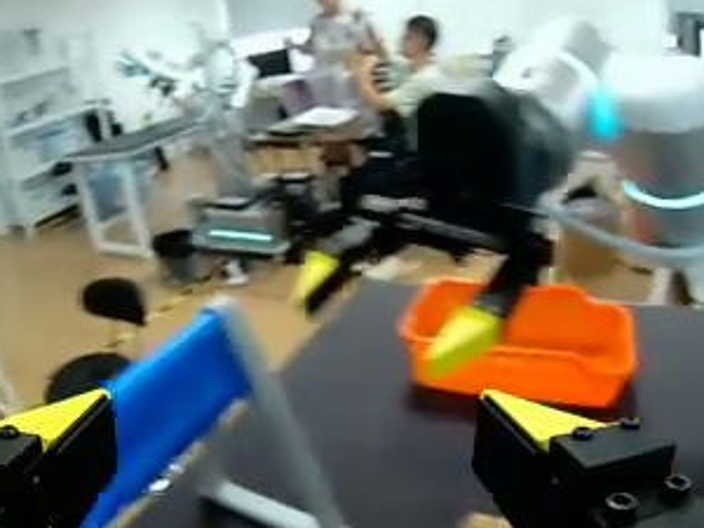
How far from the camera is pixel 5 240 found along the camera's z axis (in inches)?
147.38

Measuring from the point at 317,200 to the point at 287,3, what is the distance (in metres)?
3.534

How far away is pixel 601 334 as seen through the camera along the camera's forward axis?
64.2 centimetres

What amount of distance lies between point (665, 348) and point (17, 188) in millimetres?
4538

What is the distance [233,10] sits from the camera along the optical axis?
222.69 inches

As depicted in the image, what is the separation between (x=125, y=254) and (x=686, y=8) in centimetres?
566.5

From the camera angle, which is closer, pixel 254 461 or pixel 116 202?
pixel 254 461

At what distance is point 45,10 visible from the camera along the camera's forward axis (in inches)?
146.45

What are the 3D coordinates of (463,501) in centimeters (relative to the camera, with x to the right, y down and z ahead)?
(12.2, 24.9, 47.3)

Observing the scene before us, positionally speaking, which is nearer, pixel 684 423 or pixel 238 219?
pixel 684 423

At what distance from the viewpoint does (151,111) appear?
5.041 metres

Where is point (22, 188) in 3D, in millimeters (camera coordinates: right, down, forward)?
(-2882, -612, 3654)

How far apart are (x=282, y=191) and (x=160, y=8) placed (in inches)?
151.75

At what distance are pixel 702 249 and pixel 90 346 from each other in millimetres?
2435

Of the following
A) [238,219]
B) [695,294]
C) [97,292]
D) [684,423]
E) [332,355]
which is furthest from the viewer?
[238,219]

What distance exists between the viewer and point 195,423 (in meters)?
0.311

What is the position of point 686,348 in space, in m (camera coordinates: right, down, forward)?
(0.503, 0.137, 0.618)

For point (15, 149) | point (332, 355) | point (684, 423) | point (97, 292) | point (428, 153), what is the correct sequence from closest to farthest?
1. point (428, 153)
2. point (684, 423)
3. point (332, 355)
4. point (97, 292)
5. point (15, 149)

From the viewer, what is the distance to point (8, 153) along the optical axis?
3444 mm

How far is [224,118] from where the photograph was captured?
286.4 cm

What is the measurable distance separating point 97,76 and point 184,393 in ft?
16.776

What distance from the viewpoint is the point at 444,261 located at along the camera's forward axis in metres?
2.636

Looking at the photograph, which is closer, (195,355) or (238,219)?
(195,355)
